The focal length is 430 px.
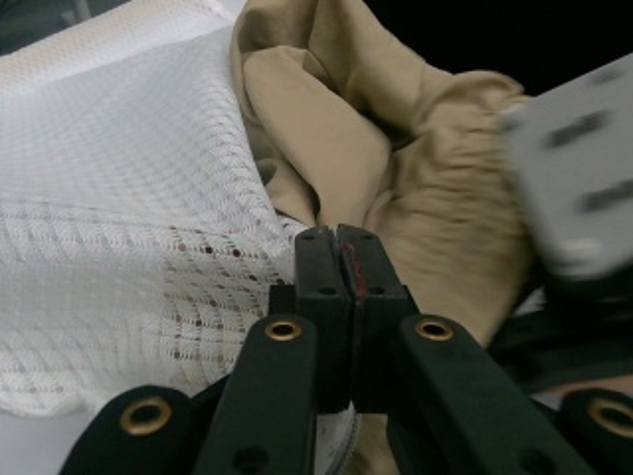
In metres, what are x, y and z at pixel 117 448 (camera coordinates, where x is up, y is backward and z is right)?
(-0.026, -0.051, -0.025)

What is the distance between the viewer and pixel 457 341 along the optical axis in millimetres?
72

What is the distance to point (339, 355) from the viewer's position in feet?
0.276

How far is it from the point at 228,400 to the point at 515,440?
3.6 centimetres

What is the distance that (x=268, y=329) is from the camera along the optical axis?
7.3 cm

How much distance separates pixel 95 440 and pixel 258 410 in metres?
0.020

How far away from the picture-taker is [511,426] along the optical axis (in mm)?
54

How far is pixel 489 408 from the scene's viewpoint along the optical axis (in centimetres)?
5.7

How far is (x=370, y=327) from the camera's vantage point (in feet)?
0.274

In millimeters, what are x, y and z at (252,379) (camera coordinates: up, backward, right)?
(-21, -62, -9)

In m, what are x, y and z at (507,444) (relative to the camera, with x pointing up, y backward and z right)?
(-0.024, -0.052, 0.022)

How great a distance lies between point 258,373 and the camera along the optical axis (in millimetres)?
63

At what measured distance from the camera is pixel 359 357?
0.084 metres

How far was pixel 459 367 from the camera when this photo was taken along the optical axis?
0.066 metres
